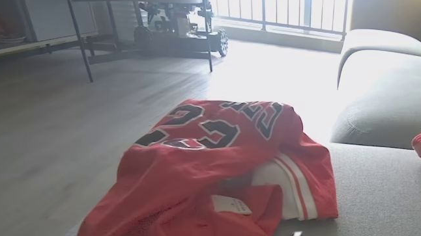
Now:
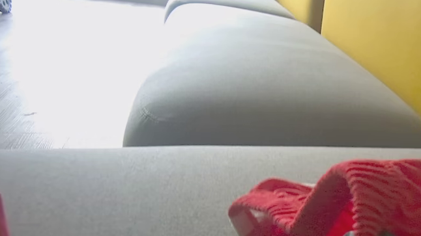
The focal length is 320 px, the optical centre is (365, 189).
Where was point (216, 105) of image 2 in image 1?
[400, 123]
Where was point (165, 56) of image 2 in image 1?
[359, 88]
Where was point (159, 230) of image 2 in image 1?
[396, 184]
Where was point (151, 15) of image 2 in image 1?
[322, 59]
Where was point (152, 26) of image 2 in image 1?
[322, 68]
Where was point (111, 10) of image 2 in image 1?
[294, 56]
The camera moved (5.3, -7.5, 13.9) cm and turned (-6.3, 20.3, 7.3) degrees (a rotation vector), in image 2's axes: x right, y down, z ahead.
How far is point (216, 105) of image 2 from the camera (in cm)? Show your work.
In image 1: (400, 123)
Lens distortion: small
Without the rotation = (400, 123) rotated by (6.3, -20.3, -7.3) degrees = (273, 86)
Shift in x = 273 − 216 = 57 px
Pixels from centre = 273 − 365 = -92 px
Depth = (focal length × move right − pixels from centre × move ahead) / shift = (320 × 5.3 − (-92) × 13.9) / 57 = (1696 − (-1278.8)) / 57 = 2974.8 / 57 = 52.2 cm
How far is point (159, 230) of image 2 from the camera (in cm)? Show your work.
In image 1: (396, 184)
Lens distortion: small
Without the rotation = (396, 184) rotated by (6.3, -20.3, -7.3) degrees = (277, 151)
Shift in x = 277 − 159 = 118 px
Pixels from centre = 277 − 365 = -88 px
Depth = (focal length × move right − pixels from centre × move ahead) / shift = (320 × 5.3 − (-88) × 13.9) / 118 = (1696 − (-1223.2)) / 118 = 2919.2 / 118 = 24.7 cm
